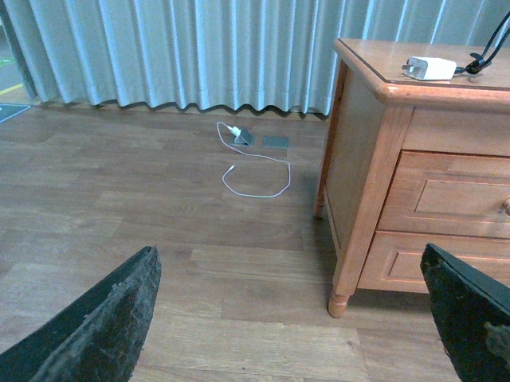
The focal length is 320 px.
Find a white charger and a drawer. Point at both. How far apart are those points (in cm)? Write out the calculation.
White charger: pixel (420, 68), depth ≈ 39.5 cm
Drawer: pixel (445, 194), depth ≈ 48.1 cm
Gap across the image ≈ 17.9 cm
Depth gap = 48.1 - 39.5 = 8.6 cm
Total distance = √(gap across the image² + depth gap²) = √(17.9² + 8.6²) = 19.9 cm
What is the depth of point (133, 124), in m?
1.557
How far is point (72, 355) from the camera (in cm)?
6.4
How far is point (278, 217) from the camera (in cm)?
98.9
